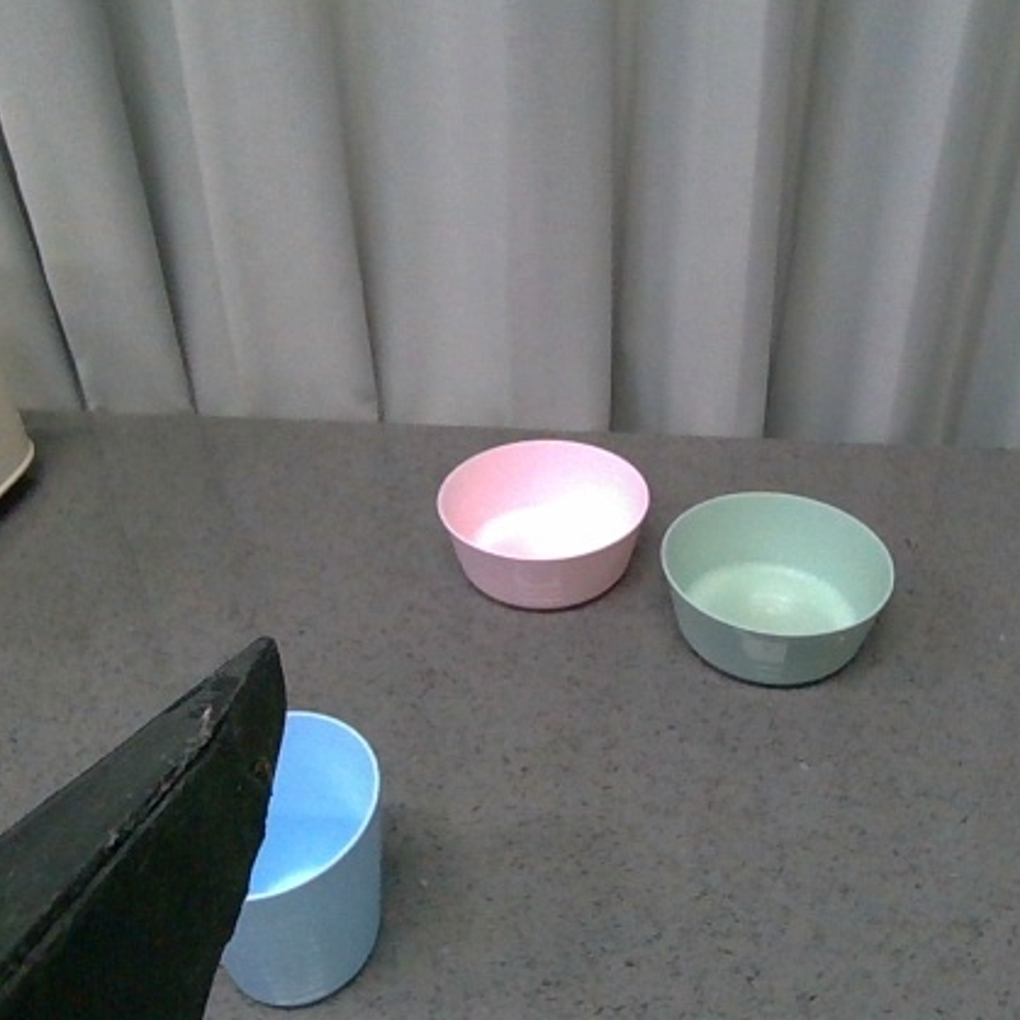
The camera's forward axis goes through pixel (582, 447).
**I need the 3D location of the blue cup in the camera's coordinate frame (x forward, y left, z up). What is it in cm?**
(31.6, 9.1, -15.7)

